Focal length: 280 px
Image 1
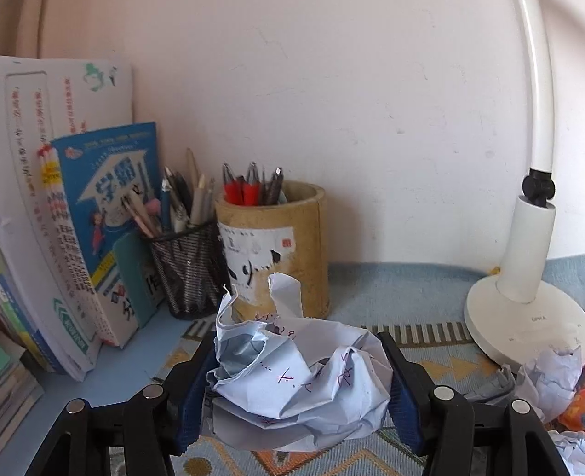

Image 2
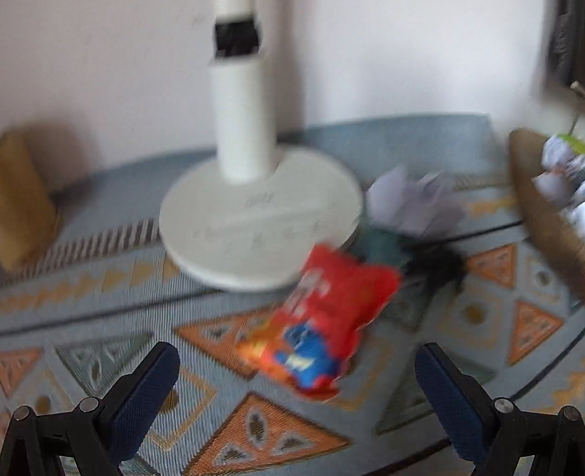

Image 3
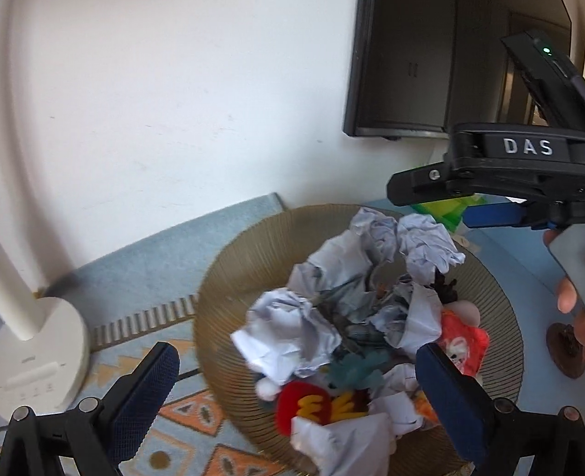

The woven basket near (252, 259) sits 24.3 cm from the camera.
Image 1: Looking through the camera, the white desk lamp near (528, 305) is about 21.5 cm away.
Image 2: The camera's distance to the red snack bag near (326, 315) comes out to 13.6 cm.
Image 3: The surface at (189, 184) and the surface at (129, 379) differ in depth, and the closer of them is the surface at (129, 379).
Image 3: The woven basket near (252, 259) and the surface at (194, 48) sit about 20.7 cm from each other.
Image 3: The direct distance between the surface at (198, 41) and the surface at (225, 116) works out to 8.8 cm.
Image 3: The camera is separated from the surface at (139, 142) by 23.9 cm.
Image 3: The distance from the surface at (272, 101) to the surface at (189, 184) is 12.8 cm.
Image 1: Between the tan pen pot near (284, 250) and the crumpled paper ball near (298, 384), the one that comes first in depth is the crumpled paper ball.
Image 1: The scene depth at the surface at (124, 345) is 25.3 cm.
